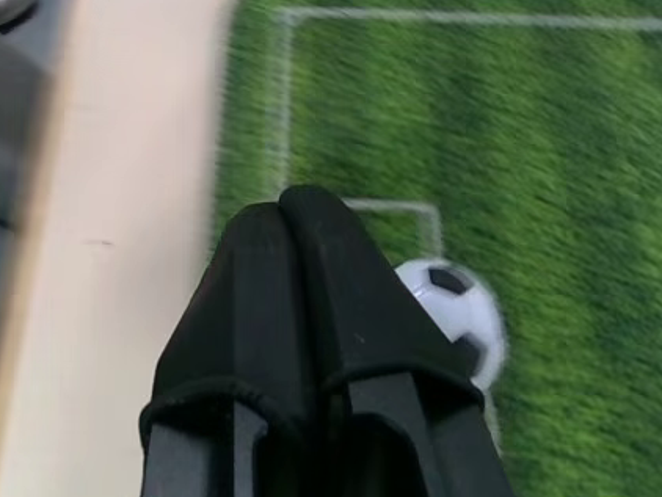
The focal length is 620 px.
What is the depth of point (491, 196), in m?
0.125
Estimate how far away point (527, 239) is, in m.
0.121
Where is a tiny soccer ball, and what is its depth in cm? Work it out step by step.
Pixel: (454, 317)
Opposite edges: (428, 258), (503, 366)
Span in pixels = √((503 - 428)² + (366 - 258)²) = 131 px
True span ≈ 2.0 cm
Distance from the camera = focal length · true span / span in pixels = 620 · 2.0 / 131 = 9.5 cm
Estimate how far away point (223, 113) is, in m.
0.135
